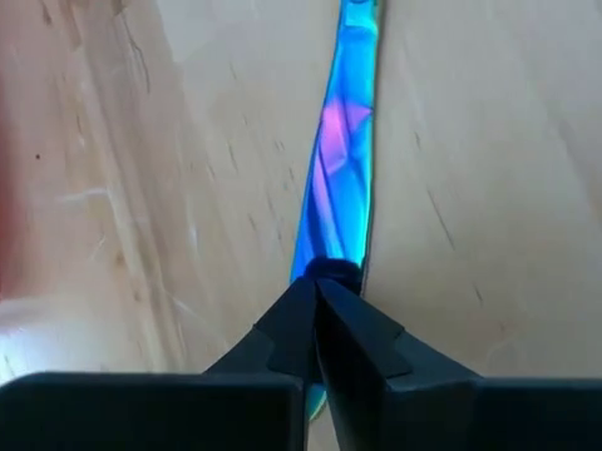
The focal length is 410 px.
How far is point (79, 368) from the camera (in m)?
0.146
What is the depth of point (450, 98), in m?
0.095
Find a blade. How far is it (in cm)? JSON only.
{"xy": [336, 206], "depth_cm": 10.2}
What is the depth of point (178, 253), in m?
0.128
